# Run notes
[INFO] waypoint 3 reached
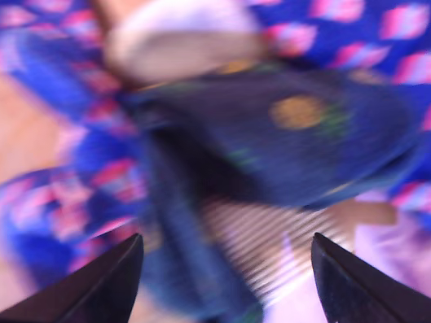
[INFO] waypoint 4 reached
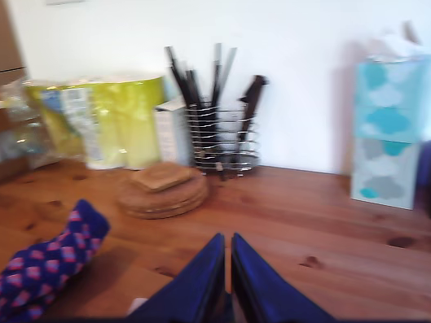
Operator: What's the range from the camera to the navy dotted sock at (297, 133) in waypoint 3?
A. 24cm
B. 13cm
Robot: B.
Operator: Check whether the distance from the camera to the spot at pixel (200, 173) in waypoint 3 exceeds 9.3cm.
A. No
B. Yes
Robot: B.
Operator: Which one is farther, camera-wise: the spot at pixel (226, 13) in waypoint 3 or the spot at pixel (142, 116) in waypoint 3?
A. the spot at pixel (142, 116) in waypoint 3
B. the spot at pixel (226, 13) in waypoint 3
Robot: B.
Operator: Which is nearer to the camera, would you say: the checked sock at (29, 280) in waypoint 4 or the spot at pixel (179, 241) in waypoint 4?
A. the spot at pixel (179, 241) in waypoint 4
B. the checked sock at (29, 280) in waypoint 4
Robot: B.
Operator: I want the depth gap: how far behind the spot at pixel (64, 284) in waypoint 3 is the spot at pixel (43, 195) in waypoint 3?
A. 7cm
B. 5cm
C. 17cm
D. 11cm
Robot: A.
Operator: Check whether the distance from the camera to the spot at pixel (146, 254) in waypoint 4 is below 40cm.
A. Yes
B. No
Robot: B.
